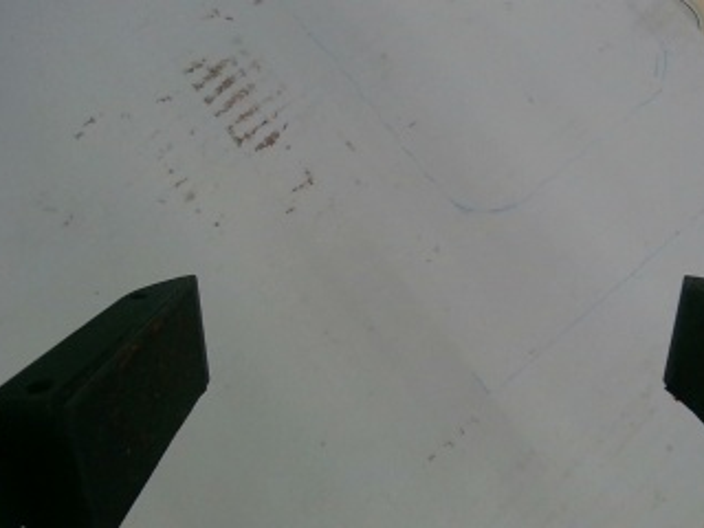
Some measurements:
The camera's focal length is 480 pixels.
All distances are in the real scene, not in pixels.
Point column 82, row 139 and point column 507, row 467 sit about 0.300 metres from each other.
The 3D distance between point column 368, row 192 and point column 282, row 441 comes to 0.143 metres.
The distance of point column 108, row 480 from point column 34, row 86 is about 0.307 metres.
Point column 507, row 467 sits 0.246 metres from the camera.
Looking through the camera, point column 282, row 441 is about 0.253 metres away.
